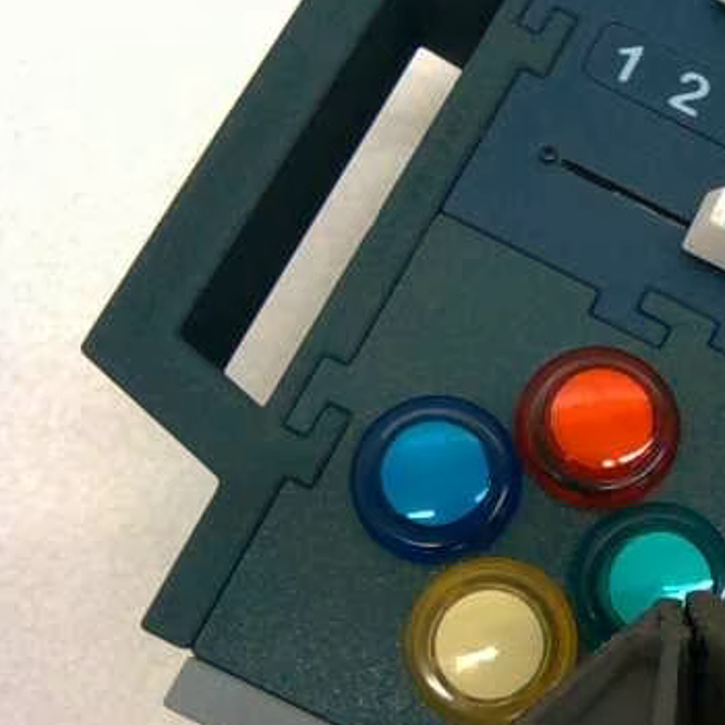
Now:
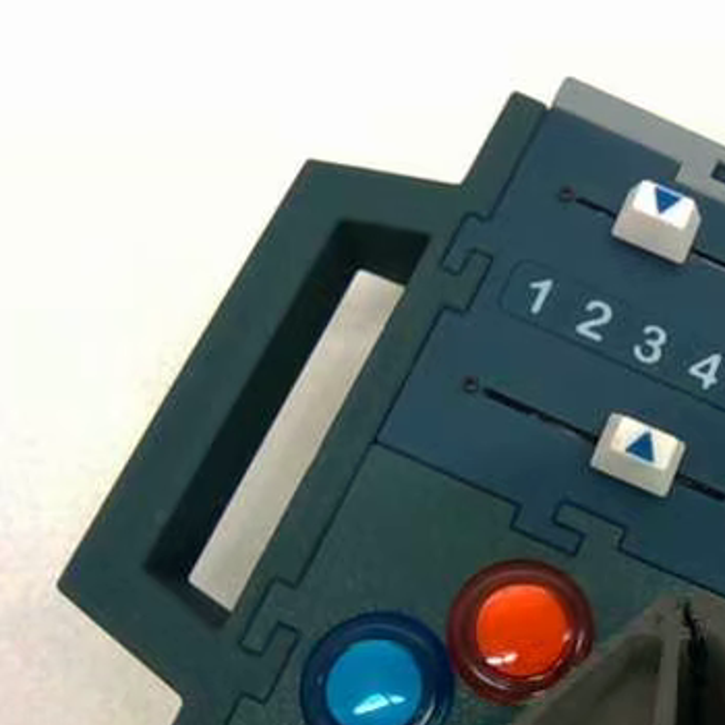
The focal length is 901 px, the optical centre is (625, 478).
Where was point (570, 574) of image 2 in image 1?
[655, 367]
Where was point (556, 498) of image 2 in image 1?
[641, 284]
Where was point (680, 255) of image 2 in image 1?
out of view
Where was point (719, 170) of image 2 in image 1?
out of view
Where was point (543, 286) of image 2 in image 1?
[633, 53]
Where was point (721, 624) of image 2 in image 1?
on the gripper
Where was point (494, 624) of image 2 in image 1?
[567, 416]
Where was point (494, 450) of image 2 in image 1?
[572, 228]
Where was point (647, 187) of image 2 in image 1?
out of view
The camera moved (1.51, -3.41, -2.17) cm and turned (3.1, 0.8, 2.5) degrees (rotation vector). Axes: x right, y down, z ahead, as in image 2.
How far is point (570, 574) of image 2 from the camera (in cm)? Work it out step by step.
Match in image 1: (655, 367)
Lens distortion: small
Corrected for the turn = (655, 367) rotated by (-3.1, -0.8, -2.5) degrees = (639, 415)
Disparity in y = 415 - 574 = -159 px
Pixels from centre = 415 - 478 = -63 px
Depth = (focal length * move down - pixels from centre * move ahead) / disparity = (901 * (-3.41) - (-63) * (-2.17)) / (-159) = (-3072.41 - 136.71) / (-159) = -3209.12 / (-159) = 20.2 cm
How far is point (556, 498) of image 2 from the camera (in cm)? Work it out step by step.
Match in image 1: (641, 284)
Lens distortion: small
Corrected for the turn = (641, 284) rotated by (-3.1, -0.8, -2.5) degrees = (621, 334)
Disparity in y = 334 - 498 = -164 px
Pixels from centre = 334 - 478 = -144 px
Depth = (focal length * move down - pixels from centre * move ahead) / disparity = (901 * (-3.41) - (-144) * (-2.17)) / (-164) = (-3072.41 - 312.48) / (-164) = -3384.89 / (-164) = 20.6 cm
